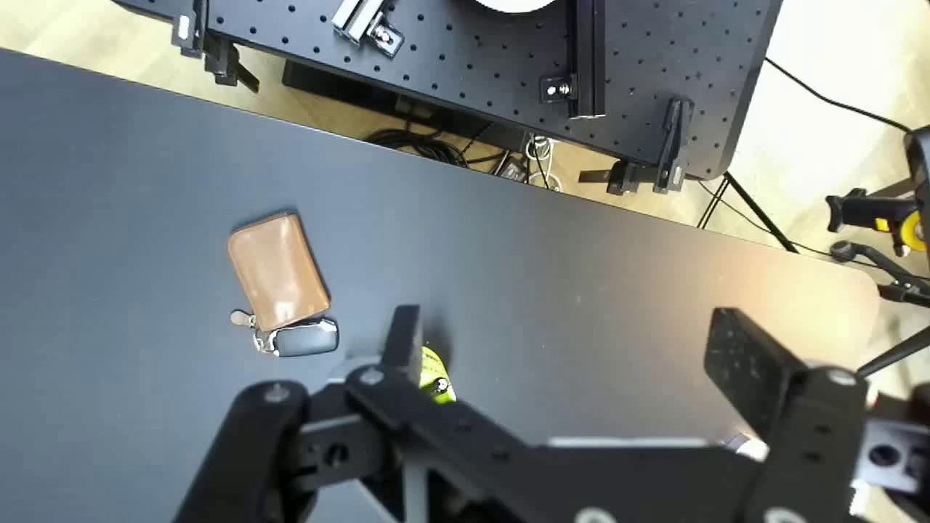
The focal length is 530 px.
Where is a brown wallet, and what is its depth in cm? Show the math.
Location: (269, 253)
Edge pixels: (258, 221), (296, 321)
Size in pixels = √((296 - 258)² + (321 - 221)²) = 107 px
Actual size ≈ 11.4 cm
Distance = focal length · actual size / size in pixels = 530 · 11.4 / 107 = 56.5 cm
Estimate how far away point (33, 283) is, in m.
0.550
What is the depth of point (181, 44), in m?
0.513
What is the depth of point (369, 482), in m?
0.116
